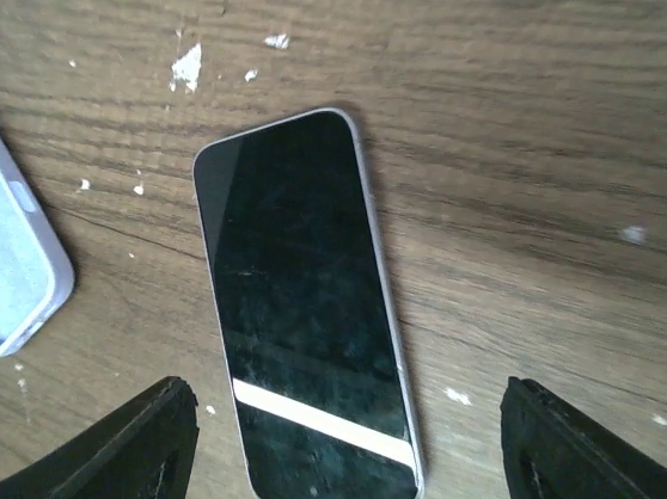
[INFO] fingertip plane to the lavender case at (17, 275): 13.2 centimeters
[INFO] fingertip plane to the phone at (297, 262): 8.3 centimeters
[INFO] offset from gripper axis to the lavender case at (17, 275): Left by 16.9 centimeters, then down by 4.6 centimeters
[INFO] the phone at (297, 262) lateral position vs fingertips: Left by 1.9 centimeters
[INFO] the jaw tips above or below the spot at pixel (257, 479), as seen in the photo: Above
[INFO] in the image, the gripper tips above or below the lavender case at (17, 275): Below
